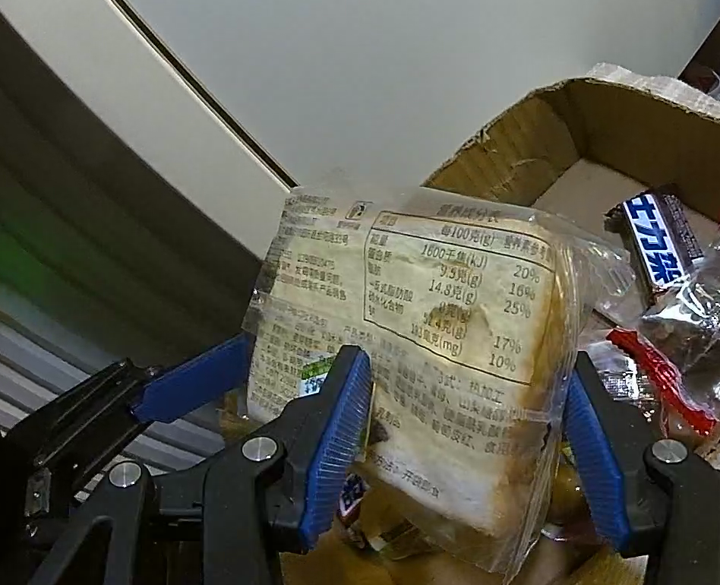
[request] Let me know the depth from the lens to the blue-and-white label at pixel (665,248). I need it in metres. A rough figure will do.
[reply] 0.17 m
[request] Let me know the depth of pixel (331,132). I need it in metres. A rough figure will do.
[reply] 0.24 m
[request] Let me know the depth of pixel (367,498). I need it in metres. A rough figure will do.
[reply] 0.20 m
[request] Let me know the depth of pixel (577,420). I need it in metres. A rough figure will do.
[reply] 0.09 m
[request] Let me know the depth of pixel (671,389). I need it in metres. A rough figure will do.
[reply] 0.14 m
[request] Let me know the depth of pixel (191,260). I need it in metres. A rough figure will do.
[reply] 0.37 m
